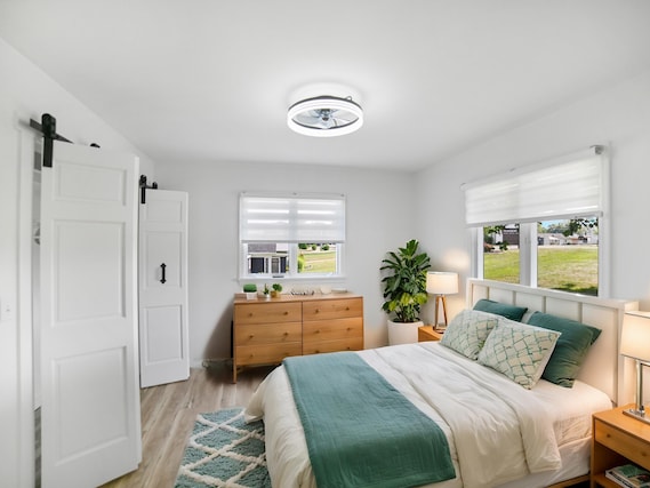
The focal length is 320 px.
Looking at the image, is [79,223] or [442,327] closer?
[79,223]

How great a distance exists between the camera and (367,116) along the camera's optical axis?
2.56 meters

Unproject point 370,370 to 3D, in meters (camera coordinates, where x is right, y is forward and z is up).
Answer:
(0.33, 2.31, -0.90)

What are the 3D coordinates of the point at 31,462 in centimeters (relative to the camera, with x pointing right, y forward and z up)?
(-159, 174, -118)

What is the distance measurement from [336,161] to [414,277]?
1724 mm

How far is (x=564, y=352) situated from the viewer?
6.97 ft

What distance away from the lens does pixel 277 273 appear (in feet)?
13.7

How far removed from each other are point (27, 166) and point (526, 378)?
316 cm

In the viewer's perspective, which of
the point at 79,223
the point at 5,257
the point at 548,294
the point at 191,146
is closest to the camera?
the point at 5,257

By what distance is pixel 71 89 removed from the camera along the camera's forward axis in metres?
2.08

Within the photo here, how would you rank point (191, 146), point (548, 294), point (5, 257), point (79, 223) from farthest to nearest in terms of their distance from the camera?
1. point (191, 146)
2. point (548, 294)
3. point (79, 223)
4. point (5, 257)

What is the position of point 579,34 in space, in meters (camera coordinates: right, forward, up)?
(1.24, 1.58, 1.01)

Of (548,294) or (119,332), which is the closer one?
(119,332)

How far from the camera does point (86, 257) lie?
6.38ft

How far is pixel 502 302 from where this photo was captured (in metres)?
2.93

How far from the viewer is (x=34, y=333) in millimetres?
1816

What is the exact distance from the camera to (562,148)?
245 centimetres

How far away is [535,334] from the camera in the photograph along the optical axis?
218cm

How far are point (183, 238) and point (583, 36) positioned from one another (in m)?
3.50

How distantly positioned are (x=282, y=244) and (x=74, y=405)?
263cm

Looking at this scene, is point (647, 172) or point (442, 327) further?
point (442, 327)

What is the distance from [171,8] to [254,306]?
269 centimetres

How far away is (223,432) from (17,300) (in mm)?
1630
